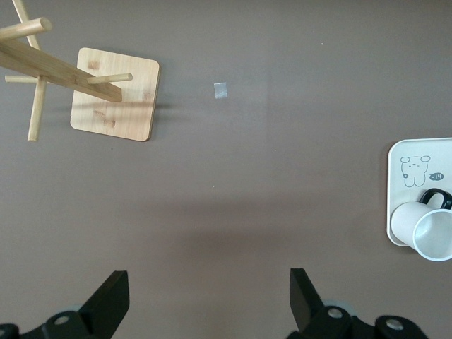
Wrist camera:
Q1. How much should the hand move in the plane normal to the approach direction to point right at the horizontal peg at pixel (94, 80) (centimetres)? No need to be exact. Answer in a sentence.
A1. The sideways and vertical offset from the gripper's axis to the horizontal peg at pixel (94, 80) is 19 cm to the left and 18 cm up.

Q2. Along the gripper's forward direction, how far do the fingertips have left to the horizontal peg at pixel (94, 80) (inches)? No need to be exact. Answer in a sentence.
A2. Counting only the direction the gripper points, the horizontal peg at pixel (94, 80) is ahead of the jaw tips by 10 in.

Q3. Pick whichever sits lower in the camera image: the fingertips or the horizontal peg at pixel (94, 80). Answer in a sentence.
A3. In the camera image, the fingertips appear lower than the horizontal peg at pixel (94, 80).

